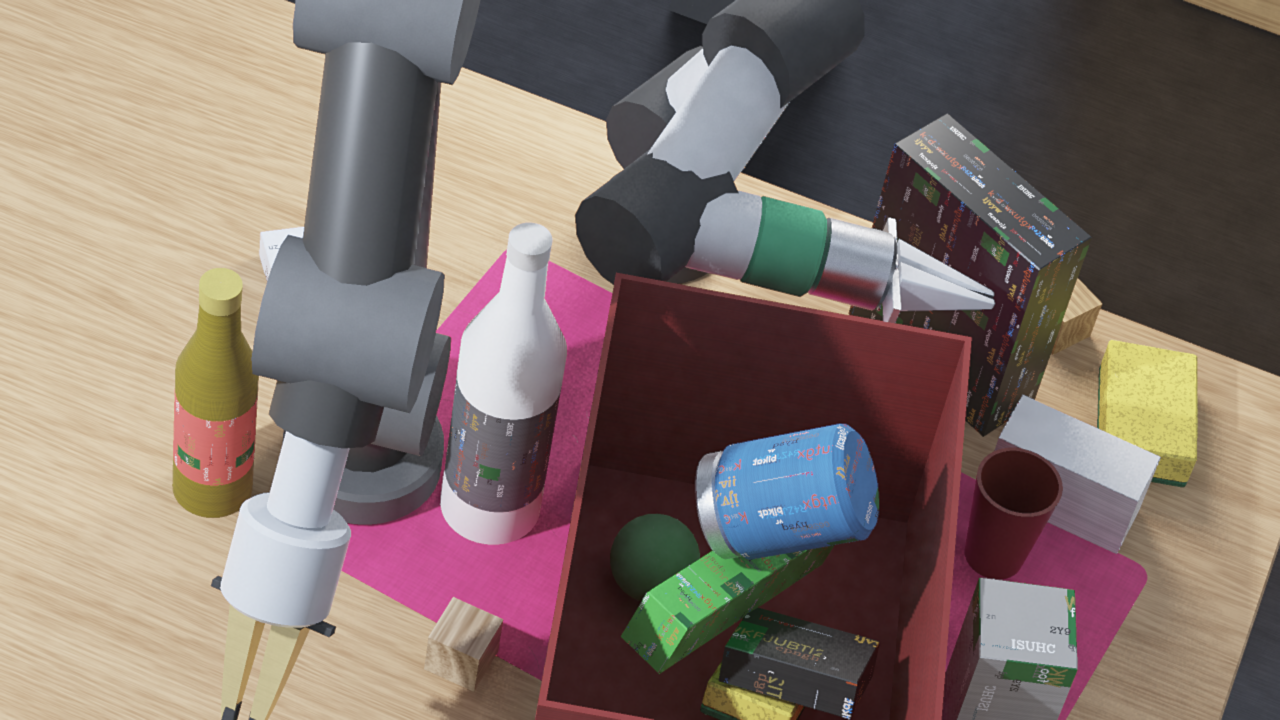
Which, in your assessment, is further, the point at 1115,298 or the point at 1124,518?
the point at 1115,298

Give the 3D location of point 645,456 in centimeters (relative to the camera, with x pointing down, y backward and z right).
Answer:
(7.4, -242.9, 0.4)

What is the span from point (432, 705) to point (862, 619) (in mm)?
334

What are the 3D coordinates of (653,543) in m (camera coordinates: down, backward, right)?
(0.134, -2.323, 0.010)

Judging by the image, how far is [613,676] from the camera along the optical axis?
2.32 meters

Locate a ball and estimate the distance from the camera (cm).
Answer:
(651, 553), 232.1 cm

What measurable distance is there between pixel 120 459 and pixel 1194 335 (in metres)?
1.72

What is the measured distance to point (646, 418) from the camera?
239.5 cm

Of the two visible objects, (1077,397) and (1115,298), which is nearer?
(1077,397)

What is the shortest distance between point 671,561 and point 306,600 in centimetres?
36.9

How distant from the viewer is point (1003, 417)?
2.52 m

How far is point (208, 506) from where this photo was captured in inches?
92.95

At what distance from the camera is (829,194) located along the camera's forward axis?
12.562 feet

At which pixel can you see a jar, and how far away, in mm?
(787,493), 2149 mm

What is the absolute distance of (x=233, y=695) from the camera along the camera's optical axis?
2.10 meters

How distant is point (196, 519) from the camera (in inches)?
93.28

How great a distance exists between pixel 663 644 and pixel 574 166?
60.5 centimetres

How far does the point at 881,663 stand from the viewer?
7.742 ft

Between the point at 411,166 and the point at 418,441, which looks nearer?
the point at 411,166
